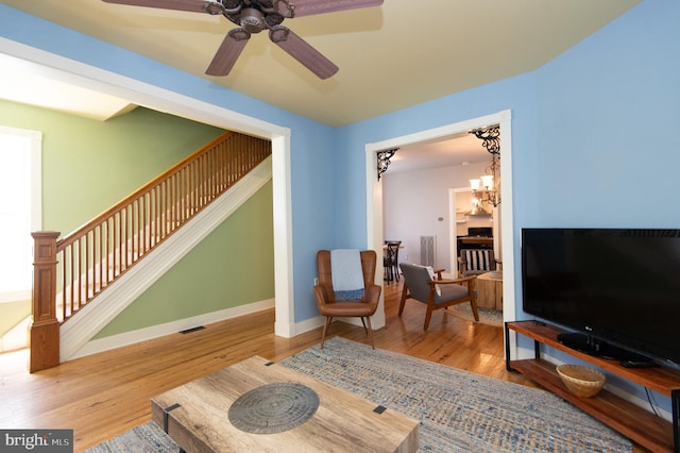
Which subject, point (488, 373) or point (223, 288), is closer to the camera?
point (488, 373)

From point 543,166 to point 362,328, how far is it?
2646 mm

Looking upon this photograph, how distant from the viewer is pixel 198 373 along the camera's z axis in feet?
8.40

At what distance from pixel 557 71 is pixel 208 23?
2762 mm

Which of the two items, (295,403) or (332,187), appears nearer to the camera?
(295,403)

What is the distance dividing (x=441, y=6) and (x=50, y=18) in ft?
8.43

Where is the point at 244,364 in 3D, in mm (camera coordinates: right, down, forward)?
(-624, 903, 1902)

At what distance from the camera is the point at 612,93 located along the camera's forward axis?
2.05 meters

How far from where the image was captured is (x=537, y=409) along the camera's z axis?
6.49ft

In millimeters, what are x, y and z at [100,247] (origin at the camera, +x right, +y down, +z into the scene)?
(-2653, 229, 3209)

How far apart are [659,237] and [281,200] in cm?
316

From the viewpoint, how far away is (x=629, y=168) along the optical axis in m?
1.96

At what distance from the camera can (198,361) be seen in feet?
9.26

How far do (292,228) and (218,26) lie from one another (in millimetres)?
2094

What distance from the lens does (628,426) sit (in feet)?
5.32

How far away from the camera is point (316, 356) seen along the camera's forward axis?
289 cm

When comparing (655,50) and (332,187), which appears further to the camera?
(332,187)

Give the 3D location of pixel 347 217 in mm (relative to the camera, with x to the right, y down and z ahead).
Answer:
(110, -124, 3982)

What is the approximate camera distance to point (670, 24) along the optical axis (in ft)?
5.72

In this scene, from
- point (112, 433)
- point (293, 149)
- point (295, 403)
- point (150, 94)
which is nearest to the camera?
point (295, 403)

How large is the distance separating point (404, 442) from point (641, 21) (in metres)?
2.85

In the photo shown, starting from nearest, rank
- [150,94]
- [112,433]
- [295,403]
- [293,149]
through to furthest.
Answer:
[295,403], [112,433], [150,94], [293,149]

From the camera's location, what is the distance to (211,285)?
4.08 metres
